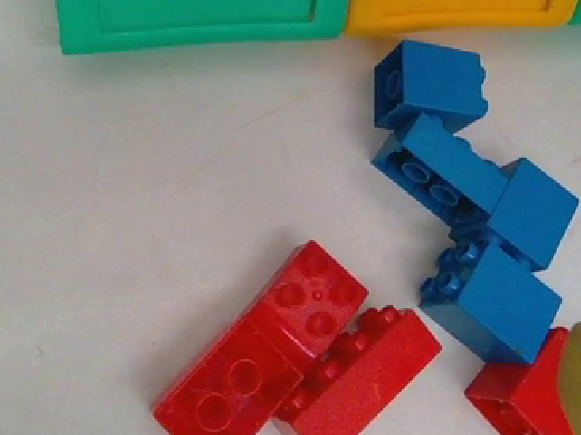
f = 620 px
From the gripper, is the blue lego at [421, 78] toward the left or right edge of the image?
right
To get to the large red lego at [372, 363], what vertical direction in the photo does the blue lego at [421, 78] need to move in?
down
is the large red lego at [372, 363] on the right or left of the robot hand in this shot?
right
